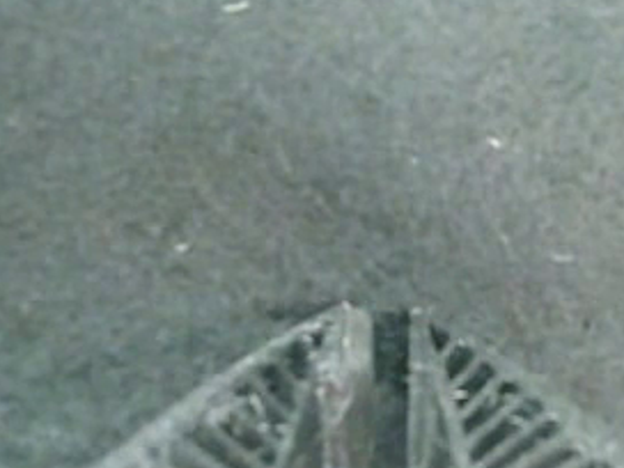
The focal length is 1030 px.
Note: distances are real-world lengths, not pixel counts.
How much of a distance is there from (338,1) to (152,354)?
0.06 metres

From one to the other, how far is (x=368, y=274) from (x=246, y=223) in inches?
0.73

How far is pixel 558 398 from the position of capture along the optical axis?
110mm

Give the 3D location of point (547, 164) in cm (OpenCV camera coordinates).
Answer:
(3.4, -1.0, 14.6)

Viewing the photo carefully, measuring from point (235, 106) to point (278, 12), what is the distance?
0.049 ft

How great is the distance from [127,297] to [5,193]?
0.072ft

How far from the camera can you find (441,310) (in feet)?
0.47

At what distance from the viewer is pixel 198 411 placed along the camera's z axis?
4.28 inches

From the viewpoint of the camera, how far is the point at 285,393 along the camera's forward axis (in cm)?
11.5

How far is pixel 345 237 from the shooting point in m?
0.15

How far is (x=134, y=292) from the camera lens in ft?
0.49

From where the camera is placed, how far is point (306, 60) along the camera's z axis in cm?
14.8

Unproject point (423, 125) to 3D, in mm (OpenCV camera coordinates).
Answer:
(16, -16, 147)

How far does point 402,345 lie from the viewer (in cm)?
14.5

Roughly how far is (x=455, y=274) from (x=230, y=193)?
0.03 meters

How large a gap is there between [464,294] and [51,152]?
0.200 ft

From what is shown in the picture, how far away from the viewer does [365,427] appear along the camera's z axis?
0.13 meters

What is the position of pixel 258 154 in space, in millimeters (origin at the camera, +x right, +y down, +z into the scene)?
(-8, -11, 149)
